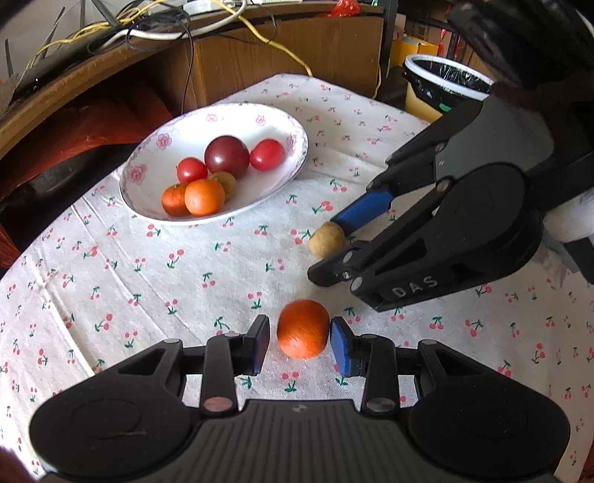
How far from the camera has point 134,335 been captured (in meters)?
0.16

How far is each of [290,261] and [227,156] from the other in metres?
0.10

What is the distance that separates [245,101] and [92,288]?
0.947 ft

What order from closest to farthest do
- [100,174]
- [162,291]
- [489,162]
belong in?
[489,162] < [162,291] < [100,174]

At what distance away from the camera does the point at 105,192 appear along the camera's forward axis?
23.3 cm

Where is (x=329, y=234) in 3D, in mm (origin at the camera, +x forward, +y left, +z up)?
(186, -21, 15)

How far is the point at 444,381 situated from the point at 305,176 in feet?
0.70

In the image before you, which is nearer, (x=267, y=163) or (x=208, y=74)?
(x=267, y=163)

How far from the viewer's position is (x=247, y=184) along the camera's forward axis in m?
0.23

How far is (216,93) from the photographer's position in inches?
12.68

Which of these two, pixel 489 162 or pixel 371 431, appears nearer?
pixel 371 431

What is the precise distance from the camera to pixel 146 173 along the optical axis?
235mm

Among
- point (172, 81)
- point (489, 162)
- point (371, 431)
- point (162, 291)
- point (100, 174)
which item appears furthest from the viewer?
point (172, 81)

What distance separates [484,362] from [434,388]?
5.18 inches

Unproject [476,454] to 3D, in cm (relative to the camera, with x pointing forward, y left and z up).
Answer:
(3.6, -3.6, -3.9)

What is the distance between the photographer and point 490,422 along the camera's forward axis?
0.04 meters

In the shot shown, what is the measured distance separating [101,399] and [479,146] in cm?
16.2

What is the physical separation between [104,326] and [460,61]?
1.28m

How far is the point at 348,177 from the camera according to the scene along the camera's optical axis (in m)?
0.25

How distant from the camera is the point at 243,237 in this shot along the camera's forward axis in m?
0.21

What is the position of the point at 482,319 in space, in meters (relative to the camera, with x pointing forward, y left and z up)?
(0.166, -0.134, -0.046)

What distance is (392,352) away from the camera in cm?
8.7

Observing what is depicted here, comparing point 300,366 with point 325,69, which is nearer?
point 300,366
